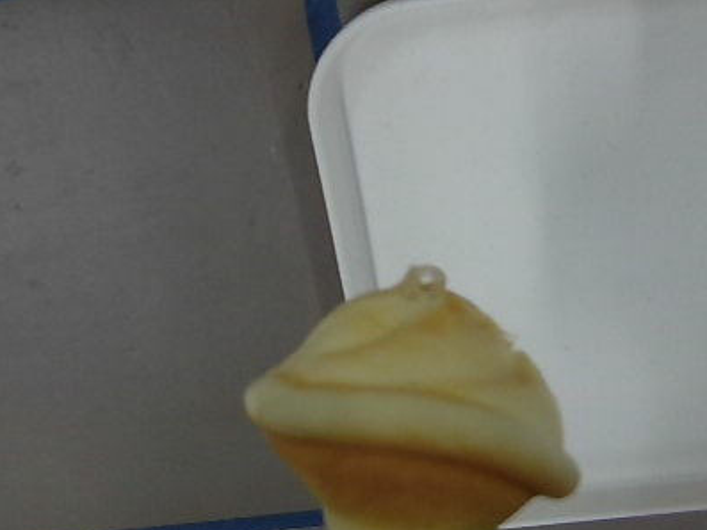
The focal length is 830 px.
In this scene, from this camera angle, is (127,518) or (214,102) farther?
(127,518)

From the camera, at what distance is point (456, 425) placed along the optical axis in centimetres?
11.1

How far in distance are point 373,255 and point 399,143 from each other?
0.141 ft

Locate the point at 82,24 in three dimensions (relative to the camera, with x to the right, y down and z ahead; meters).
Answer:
(-0.082, -0.073, 0.245)

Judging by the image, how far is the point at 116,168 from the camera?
0.27 meters

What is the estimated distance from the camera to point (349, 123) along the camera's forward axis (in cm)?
26.1

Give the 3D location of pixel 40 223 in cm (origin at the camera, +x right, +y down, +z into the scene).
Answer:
(-10.9, -1.5, 28.4)

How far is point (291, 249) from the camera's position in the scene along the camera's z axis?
29.0 cm

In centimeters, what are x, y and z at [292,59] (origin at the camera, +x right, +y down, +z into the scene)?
(-1.9, -6.4, 25.2)

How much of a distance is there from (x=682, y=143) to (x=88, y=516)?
28.5 centimetres

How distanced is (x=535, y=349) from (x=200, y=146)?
0.468 ft

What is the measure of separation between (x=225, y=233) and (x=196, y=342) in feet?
0.16

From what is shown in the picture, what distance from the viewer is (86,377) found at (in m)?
0.32

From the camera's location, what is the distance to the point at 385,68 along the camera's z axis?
251 mm

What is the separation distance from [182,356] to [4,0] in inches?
5.60

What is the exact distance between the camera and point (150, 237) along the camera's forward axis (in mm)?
288

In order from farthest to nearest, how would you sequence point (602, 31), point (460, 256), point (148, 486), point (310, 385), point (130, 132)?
point (148, 486) → point (460, 256) → point (130, 132) → point (602, 31) → point (310, 385)

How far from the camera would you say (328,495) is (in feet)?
0.38

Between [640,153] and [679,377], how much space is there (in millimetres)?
97

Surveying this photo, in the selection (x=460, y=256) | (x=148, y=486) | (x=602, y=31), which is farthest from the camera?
(x=148, y=486)

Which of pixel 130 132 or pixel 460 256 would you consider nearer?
pixel 130 132

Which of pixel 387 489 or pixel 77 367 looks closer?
pixel 387 489

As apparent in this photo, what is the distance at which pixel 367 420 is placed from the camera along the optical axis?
109 mm
